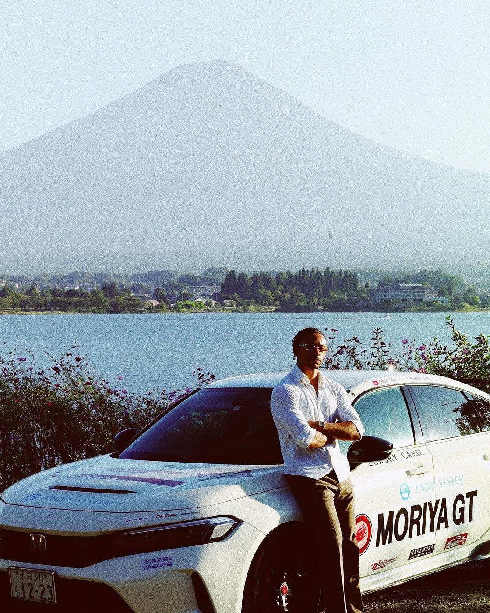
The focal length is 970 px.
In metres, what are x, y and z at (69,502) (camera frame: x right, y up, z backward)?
(-0.98, -1.10, -5.40)

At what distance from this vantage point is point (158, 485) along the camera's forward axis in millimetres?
5499

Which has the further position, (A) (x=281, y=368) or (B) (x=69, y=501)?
(A) (x=281, y=368)

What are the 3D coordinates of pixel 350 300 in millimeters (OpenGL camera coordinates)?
(5786, 310, -53073)

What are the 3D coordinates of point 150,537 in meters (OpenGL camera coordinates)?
(-0.51, -1.23, -5.14)

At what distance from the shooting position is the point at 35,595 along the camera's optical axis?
17.2 ft

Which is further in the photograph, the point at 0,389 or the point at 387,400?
the point at 0,389

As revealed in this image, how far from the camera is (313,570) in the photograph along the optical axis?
5.66 meters

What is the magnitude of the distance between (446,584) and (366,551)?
1563 millimetres

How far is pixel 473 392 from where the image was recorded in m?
7.49

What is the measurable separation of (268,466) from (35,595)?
5.12 feet

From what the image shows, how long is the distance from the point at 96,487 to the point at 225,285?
74.0 m

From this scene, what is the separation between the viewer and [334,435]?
5563mm

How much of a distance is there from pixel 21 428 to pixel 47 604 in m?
4.98

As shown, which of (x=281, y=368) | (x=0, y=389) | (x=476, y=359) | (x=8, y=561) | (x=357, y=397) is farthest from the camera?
(x=281, y=368)

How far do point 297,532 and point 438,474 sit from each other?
1459mm

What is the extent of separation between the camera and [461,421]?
7.18 m

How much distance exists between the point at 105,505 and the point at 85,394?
5.52 m

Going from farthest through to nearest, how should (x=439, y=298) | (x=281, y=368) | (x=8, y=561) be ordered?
(x=439, y=298) > (x=281, y=368) > (x=8, y=561)

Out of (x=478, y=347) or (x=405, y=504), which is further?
(x=478, y=347)

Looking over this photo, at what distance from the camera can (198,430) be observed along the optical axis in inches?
256

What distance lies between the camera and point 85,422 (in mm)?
10367

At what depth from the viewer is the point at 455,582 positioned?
725 centimetres
